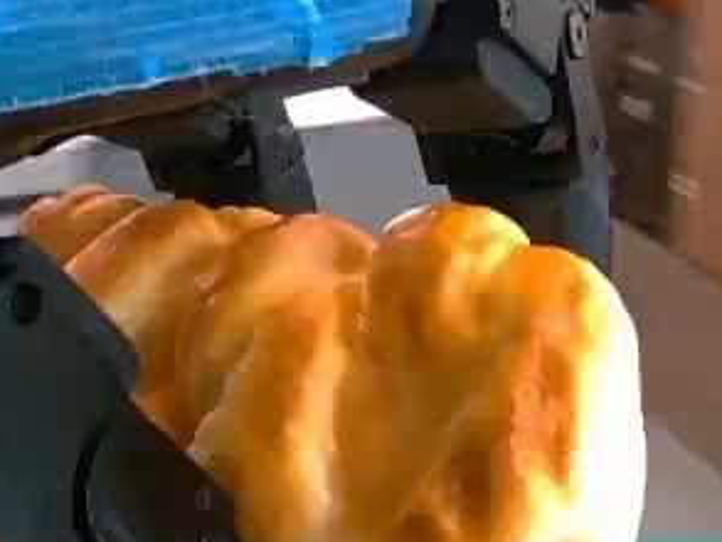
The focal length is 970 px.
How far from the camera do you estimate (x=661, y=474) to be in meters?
1.79

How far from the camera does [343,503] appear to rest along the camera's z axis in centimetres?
11.9

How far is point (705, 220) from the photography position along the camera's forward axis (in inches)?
104.29

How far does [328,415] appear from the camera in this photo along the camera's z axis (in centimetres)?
12.0

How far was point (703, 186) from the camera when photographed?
2.64 m

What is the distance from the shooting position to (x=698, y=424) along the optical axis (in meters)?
1.96

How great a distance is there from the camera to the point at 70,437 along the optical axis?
0.316 ft

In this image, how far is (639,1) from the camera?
9.380 feet
